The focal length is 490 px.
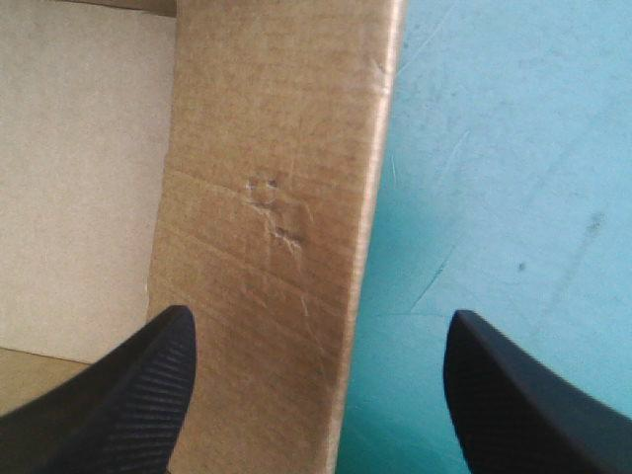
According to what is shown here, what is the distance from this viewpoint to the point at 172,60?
0.760 feet

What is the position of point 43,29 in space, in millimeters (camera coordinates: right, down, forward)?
(-130, -89, 236)

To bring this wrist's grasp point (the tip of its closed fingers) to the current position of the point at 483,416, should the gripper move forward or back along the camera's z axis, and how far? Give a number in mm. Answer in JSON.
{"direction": "back", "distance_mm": 24}

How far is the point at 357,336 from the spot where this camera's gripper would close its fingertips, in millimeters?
122

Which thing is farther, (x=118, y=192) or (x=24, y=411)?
(x=118, y=192)

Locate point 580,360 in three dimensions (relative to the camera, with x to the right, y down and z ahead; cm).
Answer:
(12.4, 6.9, 23.0)

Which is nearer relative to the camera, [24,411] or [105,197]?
[24,411]

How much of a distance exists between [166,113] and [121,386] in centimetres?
17.6

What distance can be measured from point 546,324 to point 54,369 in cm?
24.3

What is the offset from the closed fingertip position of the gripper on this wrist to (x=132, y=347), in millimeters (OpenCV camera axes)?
(-37, -6, -27)

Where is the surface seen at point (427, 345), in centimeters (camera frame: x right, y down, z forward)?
(5.4, 6.3, 23.6)

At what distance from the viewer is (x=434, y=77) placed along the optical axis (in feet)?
0.731

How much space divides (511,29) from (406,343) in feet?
0.498

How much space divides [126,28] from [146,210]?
3.42 inches

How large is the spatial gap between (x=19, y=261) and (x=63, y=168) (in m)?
0.054

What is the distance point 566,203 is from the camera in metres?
0.223

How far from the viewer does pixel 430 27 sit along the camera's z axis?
0.221 meters

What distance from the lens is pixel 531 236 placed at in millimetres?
226

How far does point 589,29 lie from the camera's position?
0.214 metres

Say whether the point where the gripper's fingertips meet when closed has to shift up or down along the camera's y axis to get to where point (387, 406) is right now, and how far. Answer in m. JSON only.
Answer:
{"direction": "down", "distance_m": 0.063}

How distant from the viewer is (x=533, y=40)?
0.217 m

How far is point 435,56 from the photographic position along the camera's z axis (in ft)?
0.727

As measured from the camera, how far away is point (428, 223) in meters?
0.230

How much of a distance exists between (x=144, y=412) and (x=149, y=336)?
0.049ft

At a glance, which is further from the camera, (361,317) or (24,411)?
(361,317)
